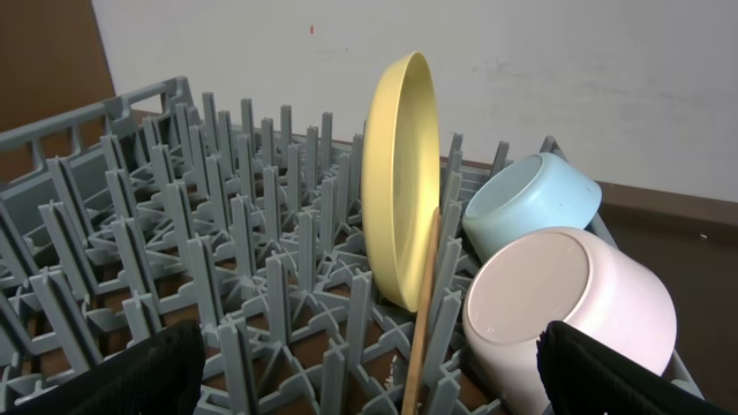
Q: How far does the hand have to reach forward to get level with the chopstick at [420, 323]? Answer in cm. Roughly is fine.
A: 12
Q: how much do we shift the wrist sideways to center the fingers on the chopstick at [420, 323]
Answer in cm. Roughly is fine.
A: 3 to the right
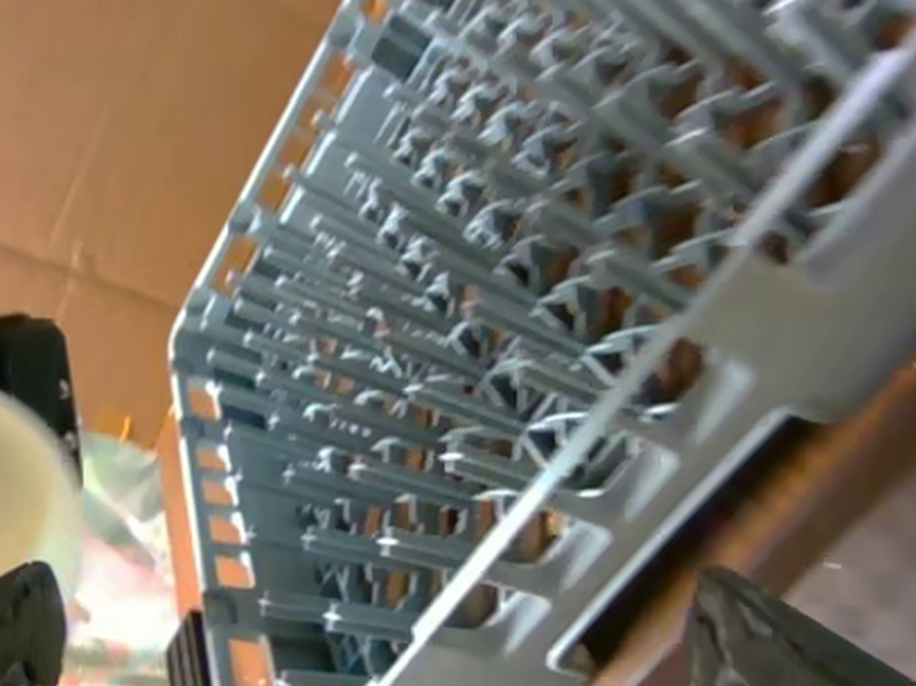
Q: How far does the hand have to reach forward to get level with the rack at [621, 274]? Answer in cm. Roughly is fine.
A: 20
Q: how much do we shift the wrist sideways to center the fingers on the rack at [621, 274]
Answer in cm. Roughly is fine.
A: 10 to the right
